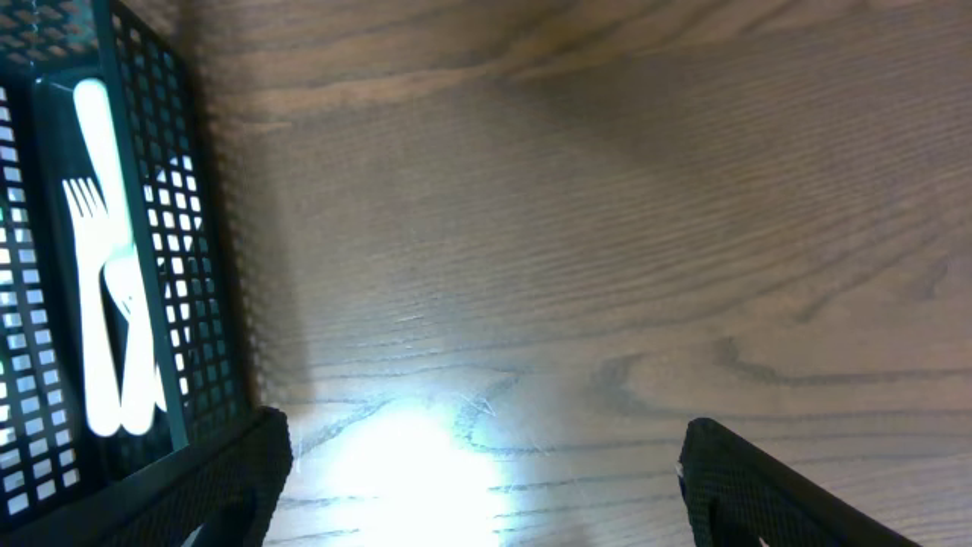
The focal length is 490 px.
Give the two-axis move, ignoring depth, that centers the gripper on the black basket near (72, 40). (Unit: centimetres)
left 24.3 cm, up 7.6 cm
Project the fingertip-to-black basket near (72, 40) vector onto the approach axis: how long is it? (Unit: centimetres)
24.5 cm
